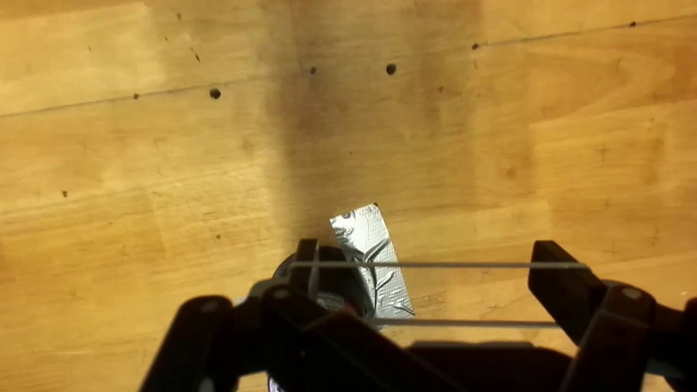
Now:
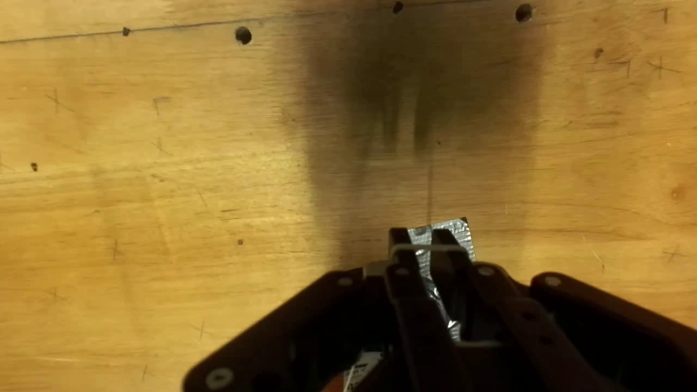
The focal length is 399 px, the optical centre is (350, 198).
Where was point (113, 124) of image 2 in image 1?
[125, 158]
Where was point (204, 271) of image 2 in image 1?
[192, 263]
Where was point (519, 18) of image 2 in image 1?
[389, 72]
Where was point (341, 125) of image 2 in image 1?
[284, 146]
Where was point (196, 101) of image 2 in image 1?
[184, 137]
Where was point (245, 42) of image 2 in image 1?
[216, 98]
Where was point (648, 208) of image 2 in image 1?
[495, 186]
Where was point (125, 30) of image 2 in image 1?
[135, 95]
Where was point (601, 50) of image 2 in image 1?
[442, 87]
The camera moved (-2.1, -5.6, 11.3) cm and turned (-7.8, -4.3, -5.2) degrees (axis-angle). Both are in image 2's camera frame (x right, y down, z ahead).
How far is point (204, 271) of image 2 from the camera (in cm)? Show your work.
In image 1: (192, 263)
Lens distortion: small
Without the rotation = (192, 263) rotated by (7.8, 4.3, 5.2) degrees = (225, 195)
Shift in y = 195 - 271 = -76 px
Pixels from centre = 195 - 198 = -3 px
Depth = (focal length * move down - pixels from centre * move ahead) / shift = (399 * (-5.6) - (-3) * 11.3) / (-76) = (-2234.4 - (-33.9)) / (-76) = -2200.5 / (-76) = 29.0 cm
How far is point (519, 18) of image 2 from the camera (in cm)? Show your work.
In image 1: (389, 72)
Lens distortion: small
Without the rotation = (389, 72) rotated by (7.8, 4.3, 5.2) degrees = (437, 13)
Shift in x = 437 - 519 = -82 px
Pixels from centre = 437 - 350 = 87 px
Depth = (focal length * move right - pixels from centre * move ahead) / shift = (399 * (-2.1) - 87 * 11.3) / (-82) = (-837.9 - 983.1) / (-82) = -1821 / (-82) = 22.2 cm
